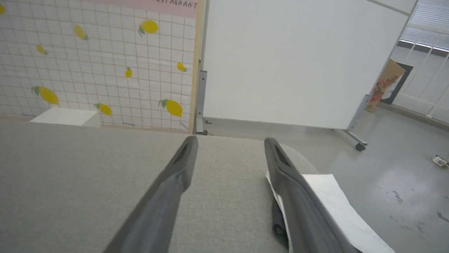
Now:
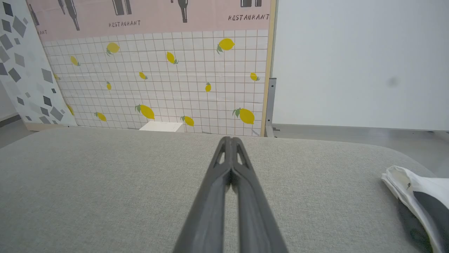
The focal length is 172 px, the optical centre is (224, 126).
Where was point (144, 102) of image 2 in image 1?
[44, 83]
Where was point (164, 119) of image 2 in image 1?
[73, 105]
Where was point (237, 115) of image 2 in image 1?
[163, 106]
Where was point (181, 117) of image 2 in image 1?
[95, 104]
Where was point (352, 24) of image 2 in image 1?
[275, 29]
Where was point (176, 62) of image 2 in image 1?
[86, 38]
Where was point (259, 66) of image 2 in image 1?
[187, 57]
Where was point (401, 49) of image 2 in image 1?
[312, 58]
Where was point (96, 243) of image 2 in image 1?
out of view
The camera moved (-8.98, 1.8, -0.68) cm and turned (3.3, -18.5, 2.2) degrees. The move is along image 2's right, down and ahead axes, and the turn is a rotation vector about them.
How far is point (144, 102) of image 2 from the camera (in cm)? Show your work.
Match in image 1: (44, 83)
Lens distortion: too large to triangulate
Depth by eye ≈ 101.7 cm
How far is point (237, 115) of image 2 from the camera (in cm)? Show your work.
Match in image 1: (163, 106)
Lens distortion: small
With the camera's turn undone = (163, 106) rotated by (-3.3, 18.5, -2.2) degrees = (221, 118)
Disparity in x = 221 - 237 = -16 px
Pixels from centre = 221 - 224 = -3 px
Depth = (focal length · move right - pixels from centre · move ahead) / disparity = (172 · (-8.98) - (-3) · (-0.68)) / (-16) = (-1544.56 - 2.04) / (-16) = -1546.6 / (-16) = 96.7 cm
